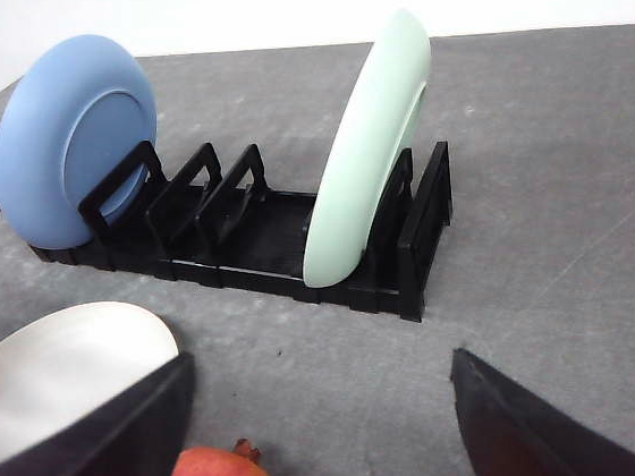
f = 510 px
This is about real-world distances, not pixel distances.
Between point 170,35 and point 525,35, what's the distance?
53.5 centimetres
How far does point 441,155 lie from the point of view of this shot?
38.5 centimetres
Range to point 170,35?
83.4 centimetres
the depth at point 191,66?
81.1 centimetres
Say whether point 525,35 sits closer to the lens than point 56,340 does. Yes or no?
No
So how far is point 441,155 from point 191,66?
55.5 centimetres
